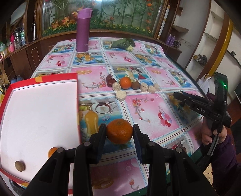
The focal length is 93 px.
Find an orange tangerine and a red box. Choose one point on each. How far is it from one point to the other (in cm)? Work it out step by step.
Orange tangerine: pixel (119, 132), depth ≈ 10.4 cm
Red box: pixel (45, 78), depth ≈ 19.1 cm
Offset in the image plane ≈ 23.1 cm
Depth offset = 19.1 - 10.4 = 8.7 cm
Total distance = √(offset in the image plane² + depth offset²) = √(23.1² + 8.7²) = 24.7 cm
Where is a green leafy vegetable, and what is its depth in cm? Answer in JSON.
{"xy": [123, 43], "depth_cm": 44.4}
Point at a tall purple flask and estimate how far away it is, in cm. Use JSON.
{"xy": [82, 30], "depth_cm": 29.6}
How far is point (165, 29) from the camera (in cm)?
113.2
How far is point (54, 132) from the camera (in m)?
0.141
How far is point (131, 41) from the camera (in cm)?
44.0
